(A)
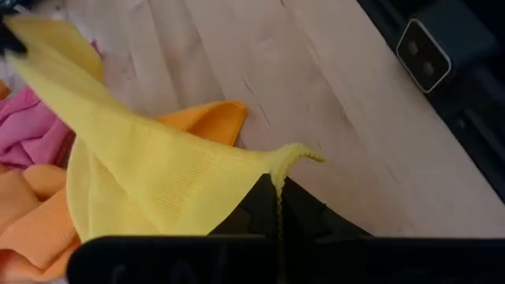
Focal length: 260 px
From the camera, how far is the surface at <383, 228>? 197 millimetres
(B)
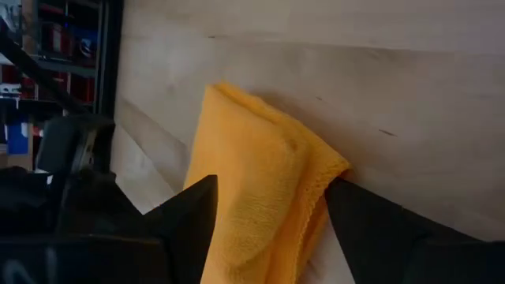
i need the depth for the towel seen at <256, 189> 118 millimetres
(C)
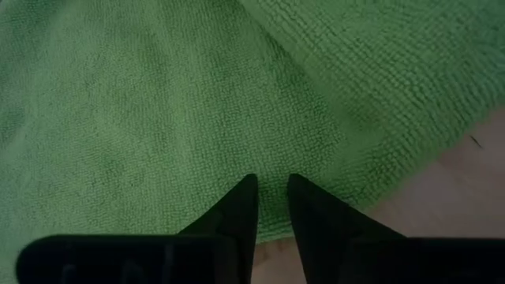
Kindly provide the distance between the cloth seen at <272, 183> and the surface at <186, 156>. 42 millimetres
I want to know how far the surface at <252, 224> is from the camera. 78 millimetres
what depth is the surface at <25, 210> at 141 millimetres
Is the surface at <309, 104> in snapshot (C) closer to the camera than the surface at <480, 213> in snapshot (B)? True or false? false
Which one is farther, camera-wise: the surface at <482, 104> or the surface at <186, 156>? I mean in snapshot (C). the surface at <186, 156>
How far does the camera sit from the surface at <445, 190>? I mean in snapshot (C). 95 millimetres
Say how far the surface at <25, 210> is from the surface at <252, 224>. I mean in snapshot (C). 142 millimetres
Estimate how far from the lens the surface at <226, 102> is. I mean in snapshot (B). 140 millimetres
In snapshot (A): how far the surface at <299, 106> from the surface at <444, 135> 117 millimetres
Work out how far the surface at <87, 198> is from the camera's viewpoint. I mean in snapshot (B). 190 millimetres
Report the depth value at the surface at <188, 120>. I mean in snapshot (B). 221 millimetres
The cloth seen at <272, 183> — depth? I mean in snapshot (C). 109 millimetres
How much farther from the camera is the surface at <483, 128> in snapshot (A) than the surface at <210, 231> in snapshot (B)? 81 millimetres
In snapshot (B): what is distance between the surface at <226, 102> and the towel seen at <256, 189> 52 millimetres
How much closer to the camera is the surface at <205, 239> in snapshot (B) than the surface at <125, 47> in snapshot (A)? 247 millimetres
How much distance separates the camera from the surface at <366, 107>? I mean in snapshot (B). 102 millimetres
